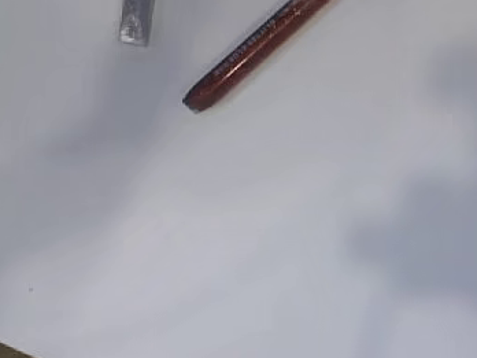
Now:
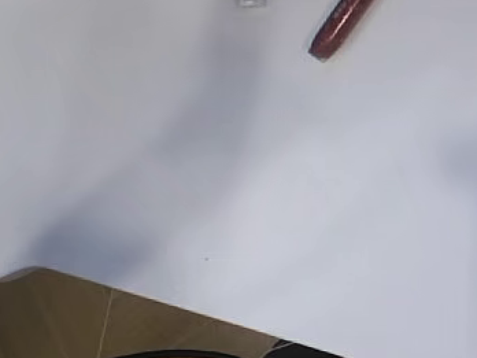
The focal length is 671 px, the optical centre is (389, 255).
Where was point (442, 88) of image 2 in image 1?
[311, 161]
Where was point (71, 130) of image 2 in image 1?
out of view
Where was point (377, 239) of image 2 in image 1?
[224, 295]
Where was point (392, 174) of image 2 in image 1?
[250, 234]
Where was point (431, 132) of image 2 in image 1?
[294, 200]
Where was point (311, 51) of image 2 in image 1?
[186, 101]
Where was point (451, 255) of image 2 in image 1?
[295, 322]
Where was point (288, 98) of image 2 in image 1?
[155, 140]
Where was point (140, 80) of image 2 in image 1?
out of view
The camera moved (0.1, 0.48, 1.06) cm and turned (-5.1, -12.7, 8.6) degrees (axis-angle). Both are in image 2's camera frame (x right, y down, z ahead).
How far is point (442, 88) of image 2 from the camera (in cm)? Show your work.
In image 1: (311, 161)
Lens distortion: small
With the camera's turn undone = (311, 161) rotated by (5.1, 12.7, -8.6) degrees = (442, 101)
Disparity in y = 101 - 88 = 13 px
Pixels from centre = 101 - 255 = -154 px
Depth = (focal length · move down - pixels from centre · move ahead) / disparity = (671 · 0.48 - (-154) · 1.06) / 13 = (322.08 - (-163.24)) / 13 = 485.32 / 13 = 37.3 cm
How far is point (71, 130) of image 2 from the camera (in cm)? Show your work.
In image 1: out of view, so can't triangulate
Depth by eye ≈ 44.3 cm
